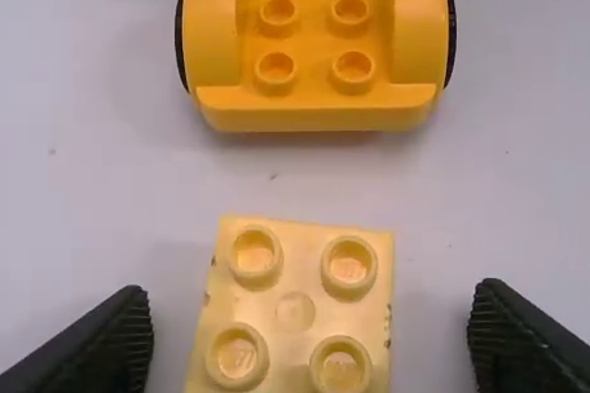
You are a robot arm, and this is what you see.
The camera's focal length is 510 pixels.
How far left or right should I steer the arm to line up with the loose block at (296, 310)? 0.3 cm to the left, roughly.
What's the end-effector-frame vertical offset between the gripper's line and the loose block at (296, 310)? I'd say 1.0 cm up.
